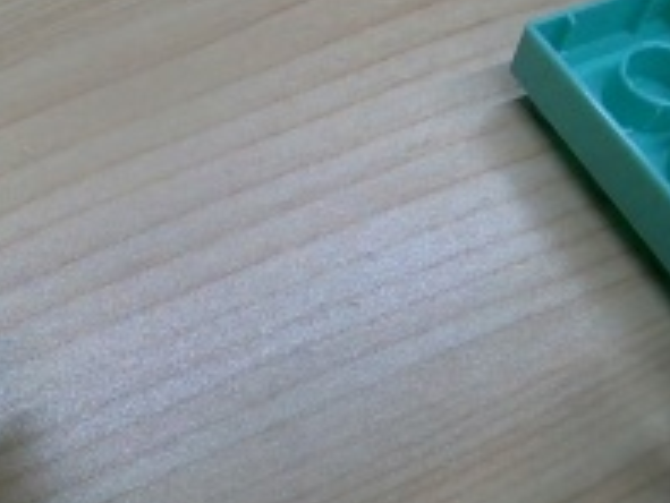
i need the depth for the surface at (525,314)
Answer in a sentence. Answer: The surface at (525,314) lies at roughly 11.0 cm from the camera.
What distance is the surface at (154,28) from the camera at? Answer in a sentence. Answer: From the lens, the surface at (154,28) is about 13.3 cm away.
In this image, is the surface at (389,365) over 6.2 cm away from the camera? Answer: Yes
Guess how far the surface at (273,334) is from the lens. Answer in a sentence. Answer: The camera depth at the surface at (273,334) is 10.4 cm.
what is distance between the surface at (525,314) and the surface at (154,28)
Answer in a sentence. Answer: The distance from the surface at (525,314) to the surface at (154,28) is 8.1 cm.
At what distance from the camera does the surface at (447,460) appear? Answer in a sentence. Answer: Relative to the camera, the surface at (447,460) sits at a depth of 9.8 cm.
Work out how far the surface at (664,487) is from the camera's viewpoint. Answer in a sentence. Answer: From where the picture was taken, the surface at (664,487) is about 9.9 cm away.
What's the camera depth reading for the surface at (386,263)? Answer in a sentence. Answer: From the lens, the surface at (386,263) is about 11.2 cm away.
